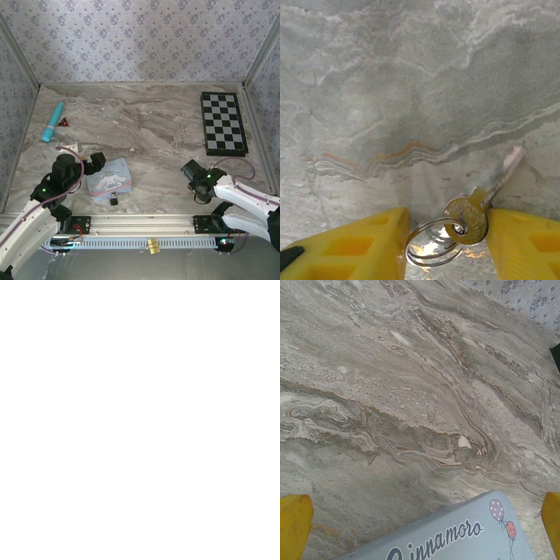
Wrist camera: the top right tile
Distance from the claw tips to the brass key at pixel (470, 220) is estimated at 0.7 centimetres.
